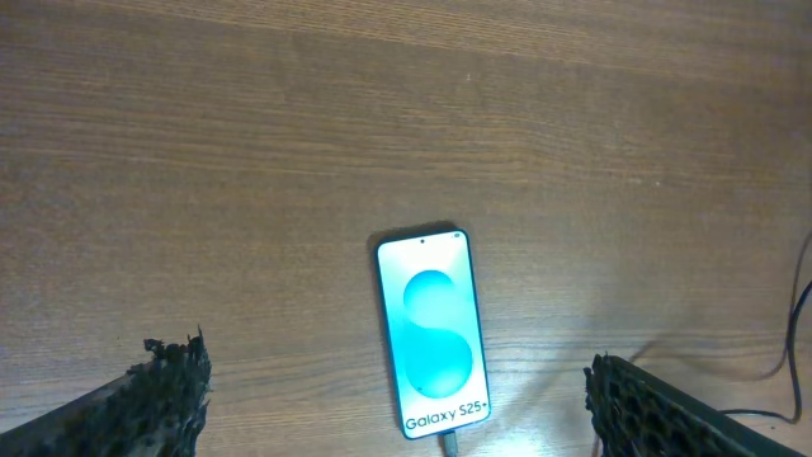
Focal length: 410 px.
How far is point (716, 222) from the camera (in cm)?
40.4
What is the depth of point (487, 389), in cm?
33.7
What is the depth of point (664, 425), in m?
0.07
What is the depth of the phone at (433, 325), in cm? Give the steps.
Actual size ~ 15.7 cm
Endpoints: (420, 236), (449, 429)
Size in the image = sqrt((449 - 420)**2 + (429 - 236)**2) = 195 px
Distance from the camera = focal length * actual size / size in the image = 410 * 15.7 / 195 = 33.0 cm
